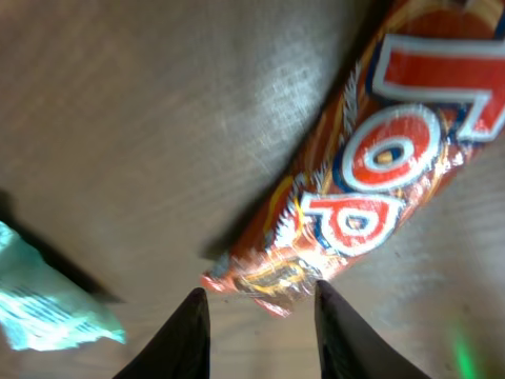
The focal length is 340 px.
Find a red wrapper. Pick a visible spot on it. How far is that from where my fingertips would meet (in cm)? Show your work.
Where the fingertips would meet: pixel (250, 313), depth ~ 9.5 cm
Red wrapper: pixel (463, 63), depth ~ 6.9 cm
Ahead = object depth - fingertip depth = 6.9 - 9.5 = -2.6 cm
Right of the fingertips ~ 4.3 cm
Down from the fingertips ~ -6.0 cm
Straight-line distance = sqrt(ahead**2 + right**2 + down**2) = sqrt((-2.6)**2 + 4.3**2 + (-6.0)**2) = 7.8 cm
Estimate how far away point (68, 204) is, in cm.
16.0
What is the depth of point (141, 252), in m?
0.18
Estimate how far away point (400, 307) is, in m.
0.18
